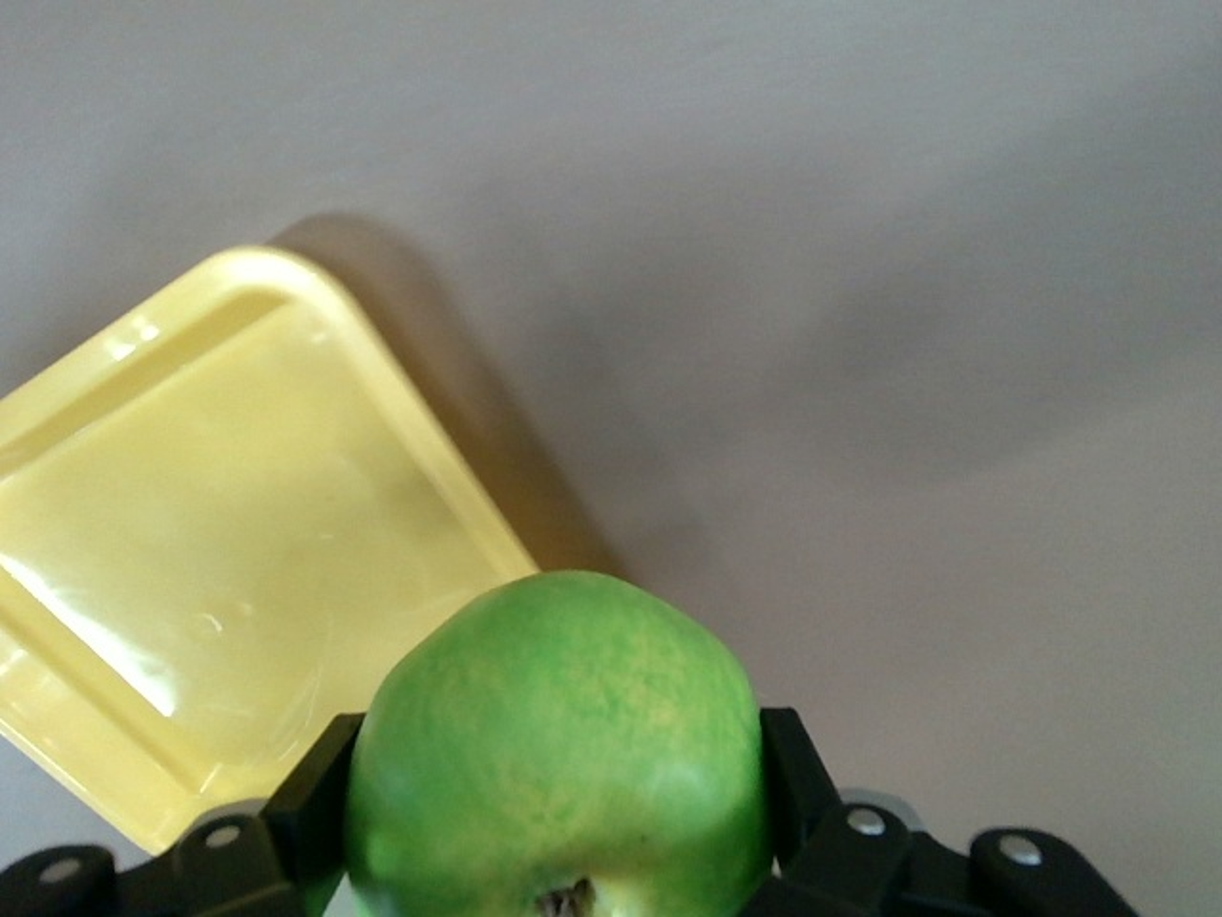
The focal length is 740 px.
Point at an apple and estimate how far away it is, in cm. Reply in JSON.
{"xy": [558, 759], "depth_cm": 11.1}
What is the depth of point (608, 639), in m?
0.125
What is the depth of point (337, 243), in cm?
26.3
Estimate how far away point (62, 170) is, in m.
0.265
